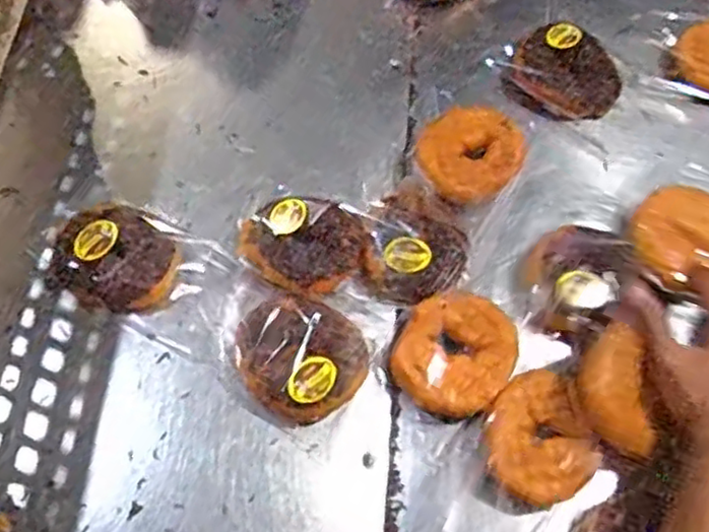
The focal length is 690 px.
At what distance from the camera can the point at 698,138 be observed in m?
0.675

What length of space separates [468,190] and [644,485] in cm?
27.8

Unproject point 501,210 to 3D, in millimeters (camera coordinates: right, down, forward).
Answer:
(136, -51, 635)

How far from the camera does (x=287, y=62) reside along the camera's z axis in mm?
707

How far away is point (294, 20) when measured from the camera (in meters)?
0.724

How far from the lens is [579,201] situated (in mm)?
656

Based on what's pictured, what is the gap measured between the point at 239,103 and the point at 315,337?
0.265 metres

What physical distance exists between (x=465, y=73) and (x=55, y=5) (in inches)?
17.09

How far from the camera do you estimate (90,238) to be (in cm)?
58.2

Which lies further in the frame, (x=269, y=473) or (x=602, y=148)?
(x=602, y=148)

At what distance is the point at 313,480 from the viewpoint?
0.540m

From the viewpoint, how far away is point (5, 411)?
553 mm

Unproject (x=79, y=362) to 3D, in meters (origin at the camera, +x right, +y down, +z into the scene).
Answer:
(-0.227, 0.080, 0.568)

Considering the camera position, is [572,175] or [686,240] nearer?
[686,240]

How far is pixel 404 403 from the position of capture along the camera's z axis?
56.8cm

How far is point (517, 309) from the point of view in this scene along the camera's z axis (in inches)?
22.94

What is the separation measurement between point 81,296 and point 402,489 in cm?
31.1

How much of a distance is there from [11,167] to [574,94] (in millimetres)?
548

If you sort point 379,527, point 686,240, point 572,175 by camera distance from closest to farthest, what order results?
point 379,527 → point 686,240 → point 572,175

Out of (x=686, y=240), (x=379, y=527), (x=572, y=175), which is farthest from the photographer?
(x=572, y=175)

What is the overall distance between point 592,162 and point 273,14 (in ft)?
1.184

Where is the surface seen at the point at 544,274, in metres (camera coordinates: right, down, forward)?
(0.163, 0.007, 0.587)
